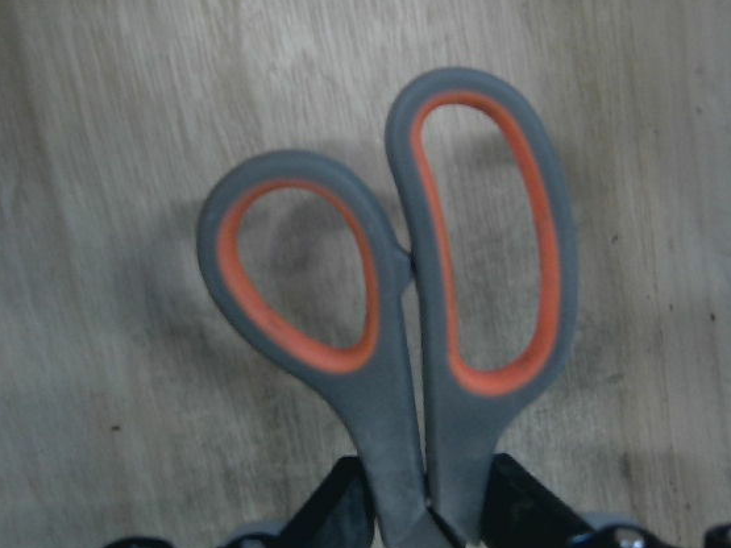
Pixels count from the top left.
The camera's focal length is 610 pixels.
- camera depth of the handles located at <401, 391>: 13.2 centimeters
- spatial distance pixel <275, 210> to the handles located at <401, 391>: 5.9 centimeters
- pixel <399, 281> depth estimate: 13.0 centimeters
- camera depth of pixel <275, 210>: 15.9 centimeters
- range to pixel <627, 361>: 17.7 centimeters
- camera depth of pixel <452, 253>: 16.6 centimeters
